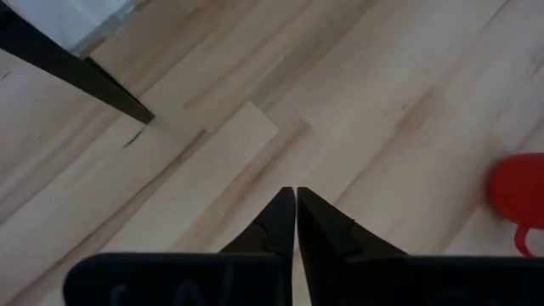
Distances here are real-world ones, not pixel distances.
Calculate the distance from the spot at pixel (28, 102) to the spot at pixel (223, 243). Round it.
About 8 in

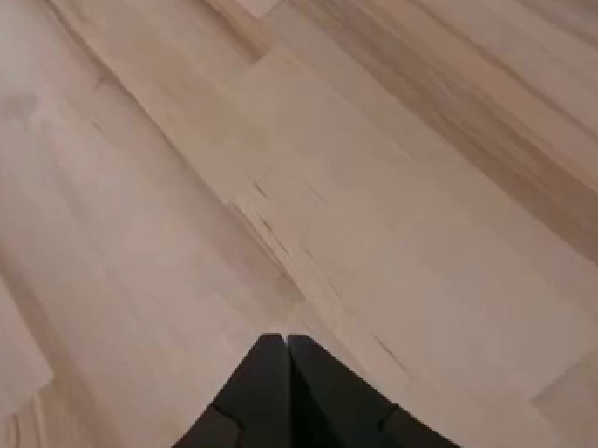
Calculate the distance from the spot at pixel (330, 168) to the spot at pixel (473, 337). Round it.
About 5 in

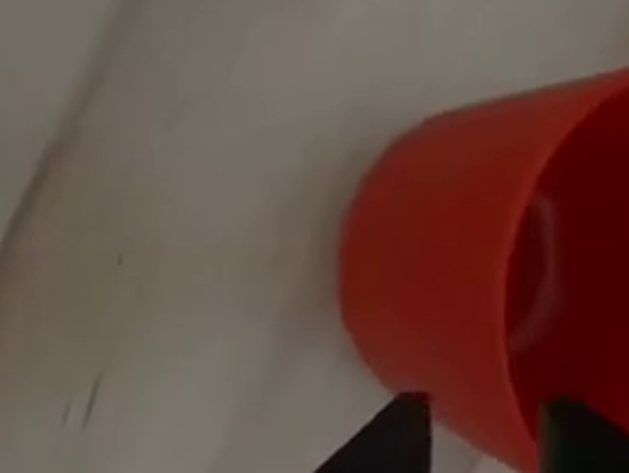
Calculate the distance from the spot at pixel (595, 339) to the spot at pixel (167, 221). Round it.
About 5 in

